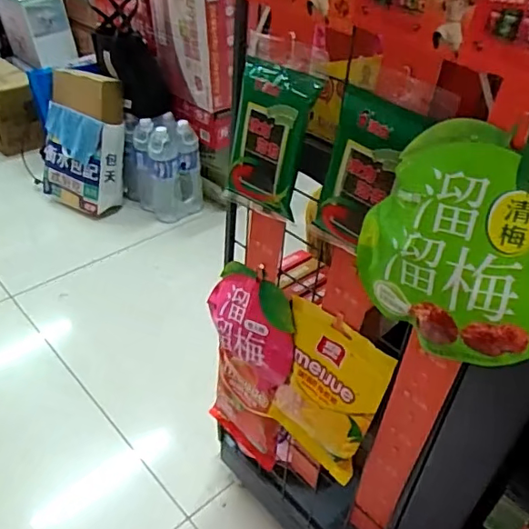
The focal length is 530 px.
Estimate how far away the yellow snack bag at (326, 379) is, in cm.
62.3
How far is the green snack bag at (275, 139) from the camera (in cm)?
50.3
